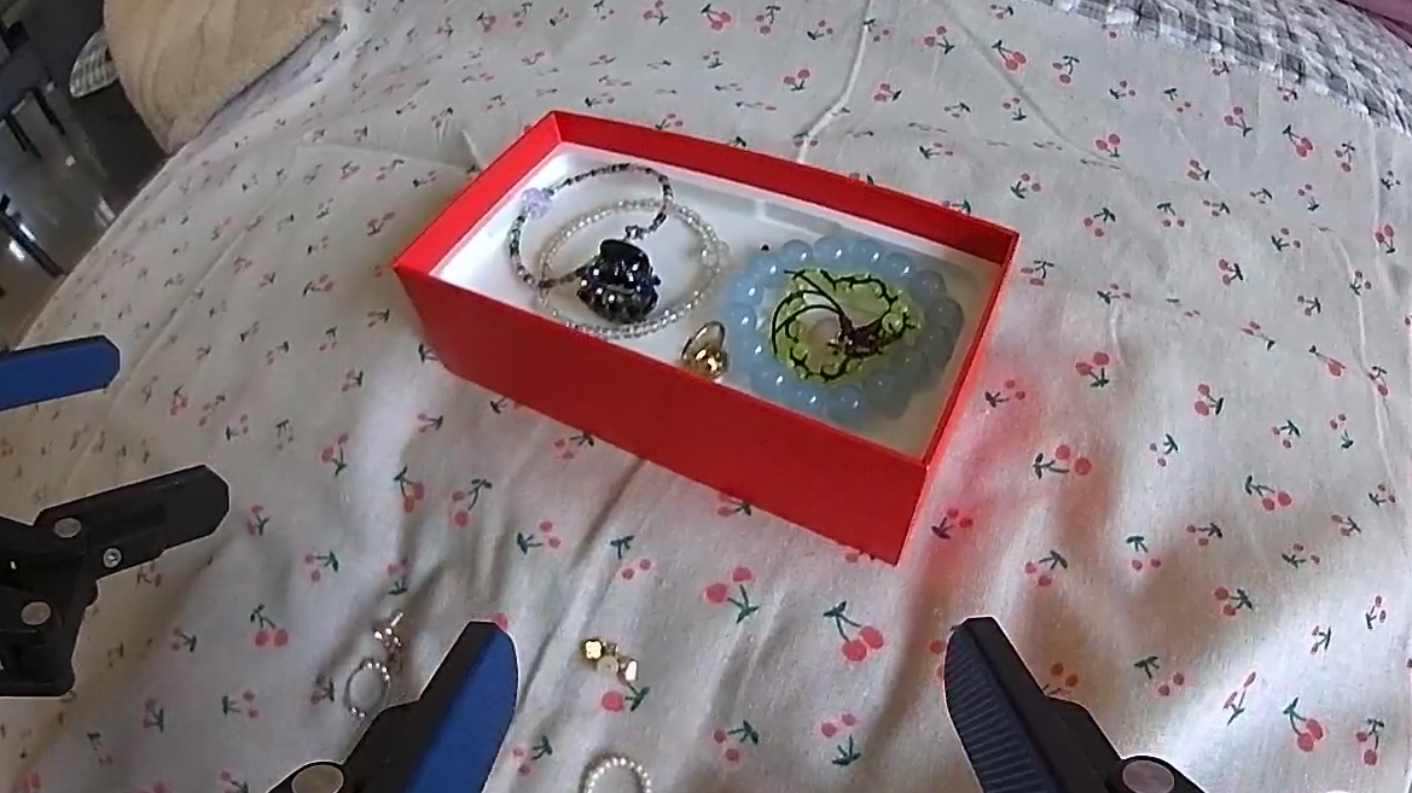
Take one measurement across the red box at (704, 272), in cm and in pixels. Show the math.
Real span: about 10.8 cm
Edges: (629, 452), (755, 152)
Span in the image = sqrt((755 - 629)^2 + (452 - 152)^2) = 325 px
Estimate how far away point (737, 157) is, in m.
0.238
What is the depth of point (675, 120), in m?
0.311
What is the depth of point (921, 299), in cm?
21.4
